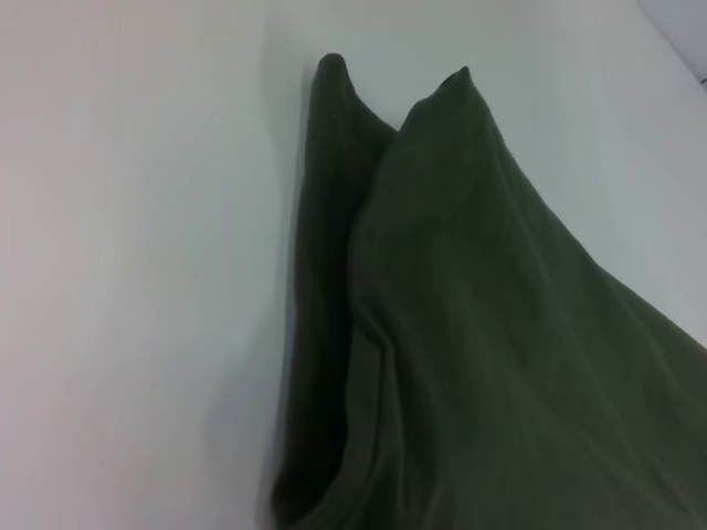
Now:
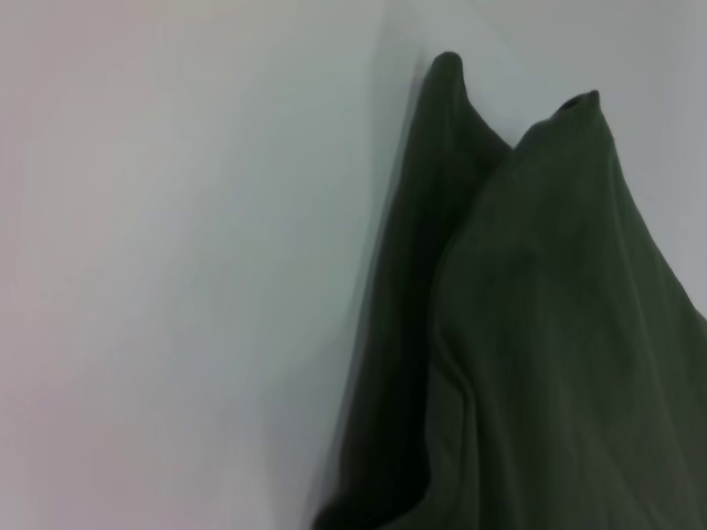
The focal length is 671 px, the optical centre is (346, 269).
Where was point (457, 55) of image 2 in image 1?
[340, 56]
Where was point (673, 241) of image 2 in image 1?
[567, 210]
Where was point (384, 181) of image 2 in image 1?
[292, 174]
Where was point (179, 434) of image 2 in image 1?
[130, 416]
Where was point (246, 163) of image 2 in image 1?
[158, 167]
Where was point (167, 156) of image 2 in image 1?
[80, 165]
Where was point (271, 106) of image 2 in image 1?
[173, 114]
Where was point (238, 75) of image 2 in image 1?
[137, 89]
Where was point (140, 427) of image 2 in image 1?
[91, 412]
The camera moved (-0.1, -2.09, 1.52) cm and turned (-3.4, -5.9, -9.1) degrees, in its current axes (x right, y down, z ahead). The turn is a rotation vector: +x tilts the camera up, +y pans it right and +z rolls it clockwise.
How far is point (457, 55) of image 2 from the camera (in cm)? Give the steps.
Match in image 1: (340, 56)
Lens distortion: small
With the camera's turn undone = (340, 56) rotated by (3.4, 5.9, 9.1) degrees = (448, 17)
Disparity in y = 17 - 55 = -38 px
Pixels from centre = 17 - 269 = -252 px
Depth = (focal length · move down - pixels from centre · move ahead) / disparity = (671 · (-2.09) - (-252) · 1.52) / (-38) = (-1402.39 - (-383.04)) / (-38) = -1019.35 / (-38) = 26.8 cm
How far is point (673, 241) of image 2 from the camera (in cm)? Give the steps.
Match in image 1: (567, 210)
Lens distortion: small
With the camera's turn undone = (567, 210) rotated by (3.4, 5.9, 9.1) degrees = (658, 210)
Disparity in y = 210 - 241 = -31 px
Pixels from centre = 210 - 269 = -59 px
Depth = (focal length · move down - pixels from centre · move ahead) / disparity = (671 · (-2.09) - (-59) · 1.52) / (-31) = (-1402.39 - (-89.68)) / (-31) = -1312.71 / (-31) = 42.3 cm
